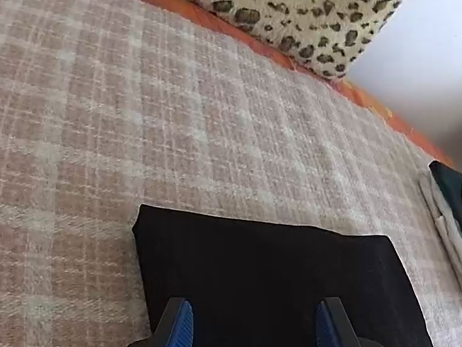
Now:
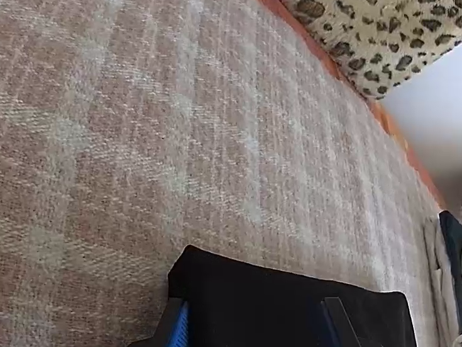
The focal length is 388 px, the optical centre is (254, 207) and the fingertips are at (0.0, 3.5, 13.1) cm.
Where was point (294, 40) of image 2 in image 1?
[235, 47]
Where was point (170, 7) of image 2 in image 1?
[113, 51]
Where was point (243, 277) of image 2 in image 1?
[201, 228]
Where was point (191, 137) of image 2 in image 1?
[143, 138]
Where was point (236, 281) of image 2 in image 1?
[194, 232]
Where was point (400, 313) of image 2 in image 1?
[378, 251]
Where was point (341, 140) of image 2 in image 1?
[299, 118]
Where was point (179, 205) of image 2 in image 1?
[139, 185]
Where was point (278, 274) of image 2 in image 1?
[236, 223]
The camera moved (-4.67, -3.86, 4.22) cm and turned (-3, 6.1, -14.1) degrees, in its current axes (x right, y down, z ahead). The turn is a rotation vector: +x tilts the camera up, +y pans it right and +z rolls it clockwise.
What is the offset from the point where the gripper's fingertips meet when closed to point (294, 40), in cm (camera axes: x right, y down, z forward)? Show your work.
Match in image 1: (235, 47)
Lens distortion: large, but it mostly cancels out here
With the camera's turn undone = (235, 47) rotated by (3, -6.1, 14.1) degrees = (236, 17)
Shift in x = 236 - 294 = -58 px
Pixels from centre = 236 - 254 = -18 px
Depth = (focal length * move right - pixels from centre * move ahead) / shift = (388 * (-4.67) - (-18) * 4.22) / (-58) = (-1811.96 - (-75.96)) / (-58) = -1736 / (-58) = 29.9 cm
Right of the camera ~ 3.3 cm
Down from the camera ~ -13.8 cm
Offset = (right, down, depth) - fingertips = (3.3, -13.8, 29.9) - (0.0, 3.5, 13.1) = (3.3, -17.3, 16.8) cm
Would closing now pinch that exact spot? no
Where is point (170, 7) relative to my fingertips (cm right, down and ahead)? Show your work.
Match in image 1: (113, 51)
Lens distortion: too large to triangulate
Estimated depth ~ 18.0 cm
Right of the camera ~ -4.4 cm
Down from the camera ~ -10.4 cm
Offset = (right, down, depth) - fingertips = (-4.4, -10.4, 18.0) - (0.0, 3.5, 13.1) = (-4.4, -13.9, 4.9) cm
Would closing now pinch that exact spot? no
